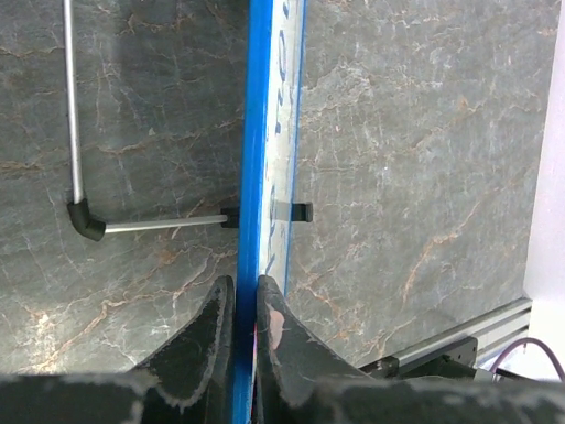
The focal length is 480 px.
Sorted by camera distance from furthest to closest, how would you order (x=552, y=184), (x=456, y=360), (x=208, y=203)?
(x=552, y=184) → (x=456, y=360) → (x=208, y=203)

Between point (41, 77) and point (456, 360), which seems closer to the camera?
point (41, 77)

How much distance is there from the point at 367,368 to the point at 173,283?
0.829ft

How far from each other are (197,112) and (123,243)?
0.093m

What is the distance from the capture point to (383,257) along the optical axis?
46.5cm

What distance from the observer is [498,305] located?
2.244 ft

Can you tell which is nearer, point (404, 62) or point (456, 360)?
point (404, 62)

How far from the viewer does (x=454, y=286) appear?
57.9cm

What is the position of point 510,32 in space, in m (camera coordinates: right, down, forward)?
(0.271, -0.214, 0.591)

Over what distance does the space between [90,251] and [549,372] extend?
0.757 m

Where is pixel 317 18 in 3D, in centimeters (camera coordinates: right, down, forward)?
(2.5, -14.4, 36.1)

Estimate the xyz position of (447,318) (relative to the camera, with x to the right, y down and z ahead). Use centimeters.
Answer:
(19.7, 12.8, 57.8)

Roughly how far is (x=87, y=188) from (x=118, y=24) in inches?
3.57

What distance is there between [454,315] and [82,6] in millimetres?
523

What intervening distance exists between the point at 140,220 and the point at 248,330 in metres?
0.197

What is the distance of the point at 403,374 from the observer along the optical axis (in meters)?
0.509

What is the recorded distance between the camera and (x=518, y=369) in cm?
77.2

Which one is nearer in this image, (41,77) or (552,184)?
(41,77)

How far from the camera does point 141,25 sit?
26.4 cm

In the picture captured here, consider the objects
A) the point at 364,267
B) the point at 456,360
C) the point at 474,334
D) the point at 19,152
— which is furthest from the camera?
the point at 474,334

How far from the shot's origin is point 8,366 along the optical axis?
235mm

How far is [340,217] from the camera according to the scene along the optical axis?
41.0 cm

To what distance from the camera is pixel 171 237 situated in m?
0.295
